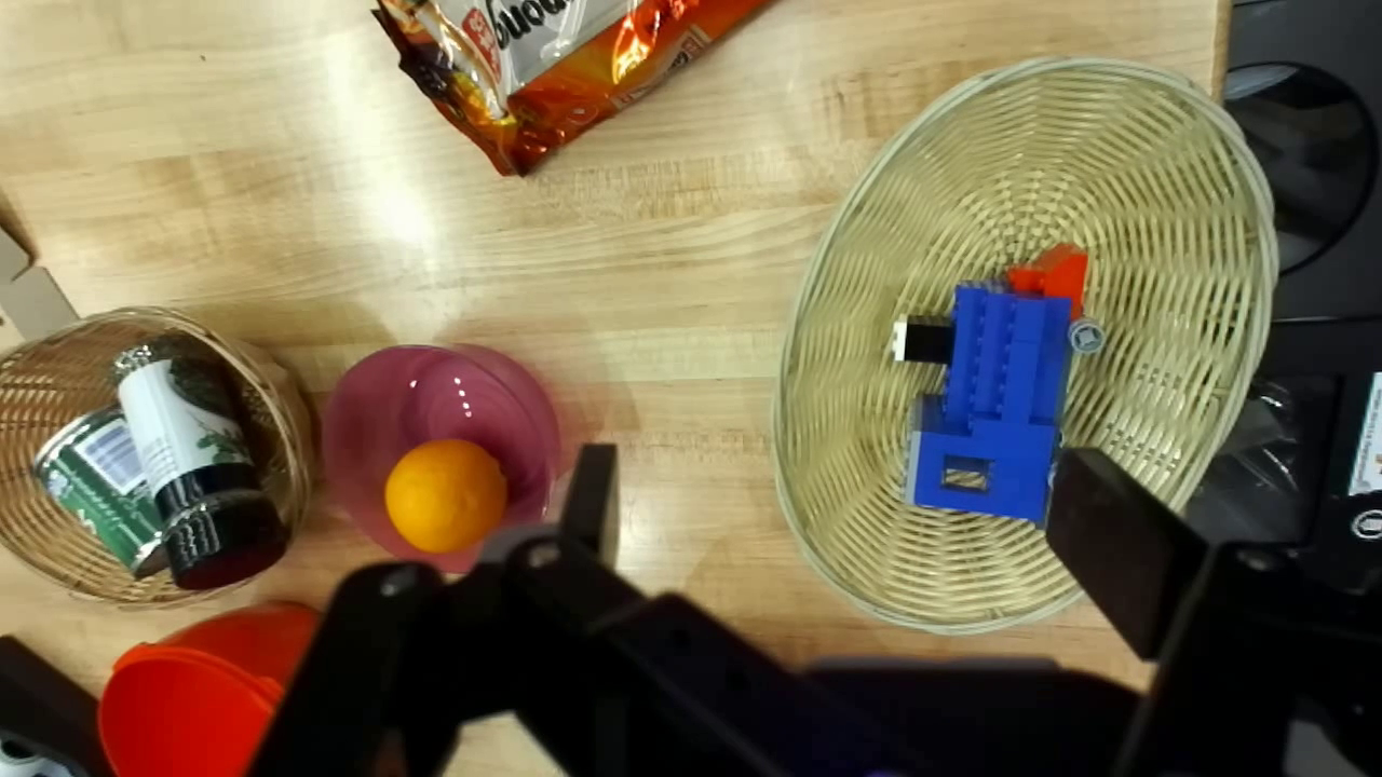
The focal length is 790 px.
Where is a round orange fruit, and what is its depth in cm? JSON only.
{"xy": [444, 495], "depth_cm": 36.2}
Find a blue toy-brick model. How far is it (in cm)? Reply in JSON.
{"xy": [1005, 410], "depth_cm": 29.3}
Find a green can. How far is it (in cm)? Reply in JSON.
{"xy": [104, 486], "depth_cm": 39.3}
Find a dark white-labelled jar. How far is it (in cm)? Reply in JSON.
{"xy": [189, 441], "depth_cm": 37.8}
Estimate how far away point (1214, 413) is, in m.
0.30
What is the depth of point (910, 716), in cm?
8.5
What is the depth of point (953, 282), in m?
0.33
